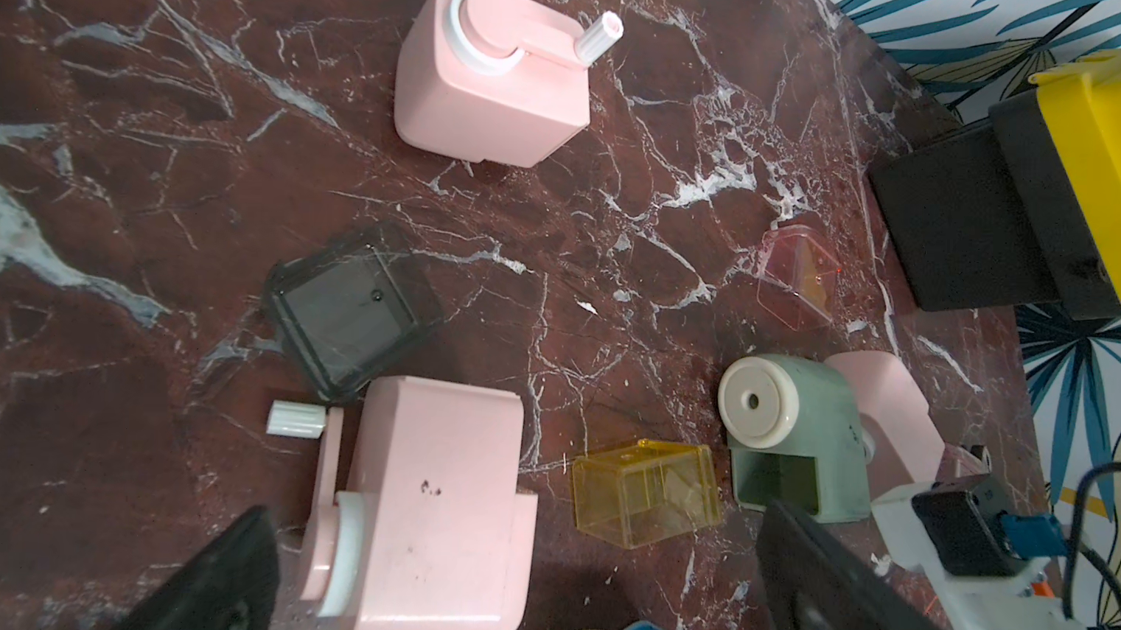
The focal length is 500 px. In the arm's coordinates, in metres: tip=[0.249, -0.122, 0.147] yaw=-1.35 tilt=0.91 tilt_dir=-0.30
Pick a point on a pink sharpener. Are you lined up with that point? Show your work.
Pink sharpener: at (427, 515)
Spot straight below the gripper: (386, 471)
Error right in the picture ≈ 0.013 m
Error up in the picture ≈ -0.013 m
Picture right, in the arm's axes = (cos(yaw), sin(yaw)) = (cos(-1.35), sin(-1.35)) = (0.219, -0.976)
Picture up, in the arm's axes = (-sin(yaw), cos(yaw)) = (0.976, 0.219)
Move = error right × picture right + error up × picture up = 0.013 × (0.219, -0.976) + (-0.013) × (0.976, 0.219) = (-0.010, -0.016) m
Goal = tip + move = (0.249, -0.122) + (-0.010, -0.016) = (0.239, -0.138) m
Distance to move = √((-0.010)² + (-0.016)²) = 0.019 m
Lined up (within 0.02 m)? 0.019 < 0.02, so yes
